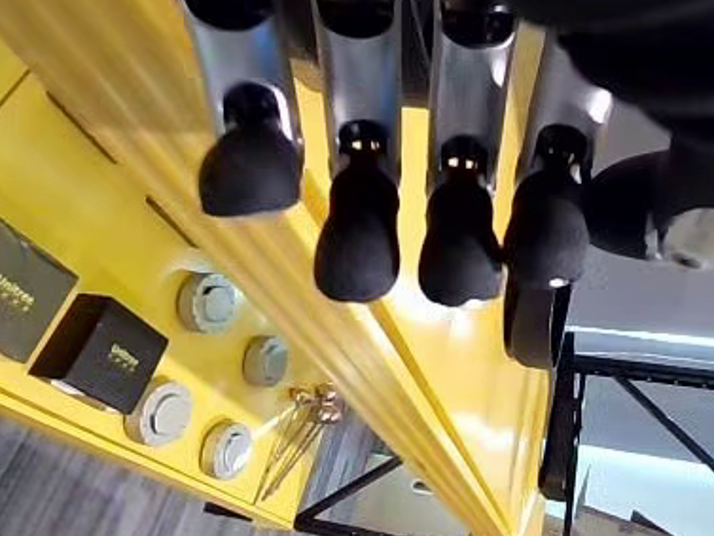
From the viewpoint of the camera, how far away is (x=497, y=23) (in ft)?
0.324

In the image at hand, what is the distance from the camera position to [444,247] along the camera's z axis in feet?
0.353

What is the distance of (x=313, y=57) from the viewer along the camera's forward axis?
147 millimetres

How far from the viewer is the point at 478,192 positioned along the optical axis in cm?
11.3

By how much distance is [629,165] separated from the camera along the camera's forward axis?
105mm

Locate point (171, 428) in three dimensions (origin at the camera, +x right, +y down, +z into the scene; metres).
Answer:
(-0.228, 0.201, 0.770)

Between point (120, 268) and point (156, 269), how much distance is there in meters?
0.048

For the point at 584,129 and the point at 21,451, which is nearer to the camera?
the point at 584,129

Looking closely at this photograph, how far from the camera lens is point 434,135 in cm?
11.5

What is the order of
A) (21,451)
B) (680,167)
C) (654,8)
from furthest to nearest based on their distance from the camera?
1. (21,451)
2. (680,167)
3. (654,8)

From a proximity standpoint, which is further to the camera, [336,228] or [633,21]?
[336,228]

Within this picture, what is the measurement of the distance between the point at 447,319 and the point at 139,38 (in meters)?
0.217

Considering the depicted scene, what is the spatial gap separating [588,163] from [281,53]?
0.192 ft

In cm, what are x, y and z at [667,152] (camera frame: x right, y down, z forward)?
(5.0, -1.9, 9.2)

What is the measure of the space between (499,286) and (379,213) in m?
0.027

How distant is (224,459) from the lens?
0.862m

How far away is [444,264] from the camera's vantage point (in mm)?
107

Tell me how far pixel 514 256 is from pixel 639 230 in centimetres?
2.3

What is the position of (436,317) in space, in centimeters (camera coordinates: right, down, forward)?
(3.9, 2.4, 28.8)

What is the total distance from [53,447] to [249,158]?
0.964 metres

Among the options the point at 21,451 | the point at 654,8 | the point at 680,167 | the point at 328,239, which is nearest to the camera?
the point at 654,8

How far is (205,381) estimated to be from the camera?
84.7 centimetres
